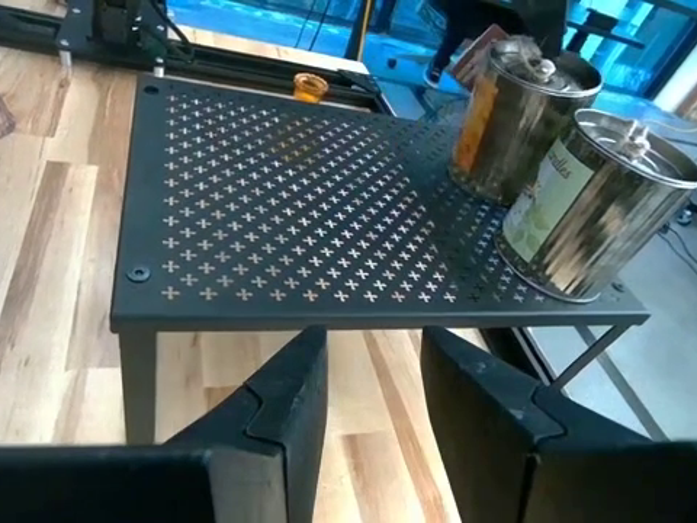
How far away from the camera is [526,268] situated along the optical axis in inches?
11.45

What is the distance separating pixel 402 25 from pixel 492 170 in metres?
3.585

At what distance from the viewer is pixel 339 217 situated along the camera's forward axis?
0.925ft

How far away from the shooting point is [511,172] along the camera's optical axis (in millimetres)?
325

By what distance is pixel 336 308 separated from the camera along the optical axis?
0.228 meters

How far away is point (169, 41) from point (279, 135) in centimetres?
42.2

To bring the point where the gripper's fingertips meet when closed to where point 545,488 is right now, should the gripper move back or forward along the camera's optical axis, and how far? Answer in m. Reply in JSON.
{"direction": "back", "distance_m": 0.053}

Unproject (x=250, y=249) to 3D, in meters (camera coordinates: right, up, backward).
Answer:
(-0.050, 0.006, -0.238)

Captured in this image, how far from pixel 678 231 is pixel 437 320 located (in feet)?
10.996

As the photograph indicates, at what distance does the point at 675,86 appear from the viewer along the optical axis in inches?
161.31

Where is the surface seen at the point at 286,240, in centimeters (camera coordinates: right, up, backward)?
(-3.3, 1.1, -25.2)

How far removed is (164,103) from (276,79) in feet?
1.311

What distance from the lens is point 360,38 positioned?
99.84 inches

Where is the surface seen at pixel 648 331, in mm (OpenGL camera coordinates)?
(1292, -304, -2045)

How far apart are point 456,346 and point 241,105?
30.2 cm

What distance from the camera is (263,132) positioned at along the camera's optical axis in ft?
1.065

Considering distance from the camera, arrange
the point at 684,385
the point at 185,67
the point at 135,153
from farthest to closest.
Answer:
the point at 684,385
the point at 185,67
the point at 135,153

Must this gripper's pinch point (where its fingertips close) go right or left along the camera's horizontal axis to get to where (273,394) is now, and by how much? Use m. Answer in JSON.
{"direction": "left", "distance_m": 0.019}

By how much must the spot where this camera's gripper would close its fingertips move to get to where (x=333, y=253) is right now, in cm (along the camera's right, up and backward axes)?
(-1.6, 2.3, -14.6)

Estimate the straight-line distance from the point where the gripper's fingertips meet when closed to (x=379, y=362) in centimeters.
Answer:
28.9

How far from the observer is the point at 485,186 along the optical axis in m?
0.337

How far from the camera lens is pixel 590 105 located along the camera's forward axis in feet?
0.985

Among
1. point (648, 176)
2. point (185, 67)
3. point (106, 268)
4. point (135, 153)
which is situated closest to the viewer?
point (648, 176)

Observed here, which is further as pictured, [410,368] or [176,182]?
[410,368]

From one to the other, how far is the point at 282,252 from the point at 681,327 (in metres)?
2.482

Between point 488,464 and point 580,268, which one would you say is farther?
point 580,268

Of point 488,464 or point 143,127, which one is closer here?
point 488,464
